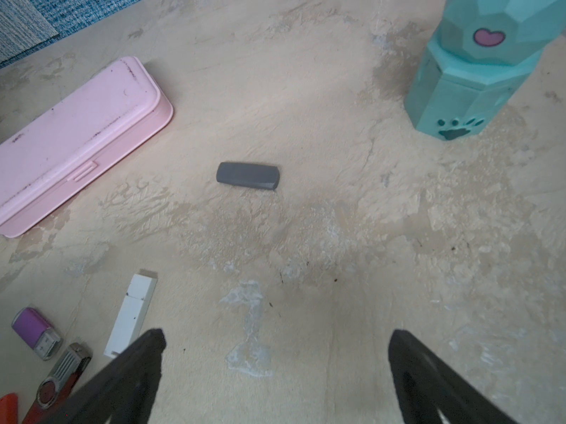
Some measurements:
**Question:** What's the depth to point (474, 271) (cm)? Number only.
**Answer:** 15.7

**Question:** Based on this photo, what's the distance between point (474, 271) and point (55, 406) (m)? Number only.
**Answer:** 0.303

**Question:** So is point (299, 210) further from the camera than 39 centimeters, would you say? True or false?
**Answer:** False

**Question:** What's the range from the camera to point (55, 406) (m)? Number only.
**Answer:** 0.167

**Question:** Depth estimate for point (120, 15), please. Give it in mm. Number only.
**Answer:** 338

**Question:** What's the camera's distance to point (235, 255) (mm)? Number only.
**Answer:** 188

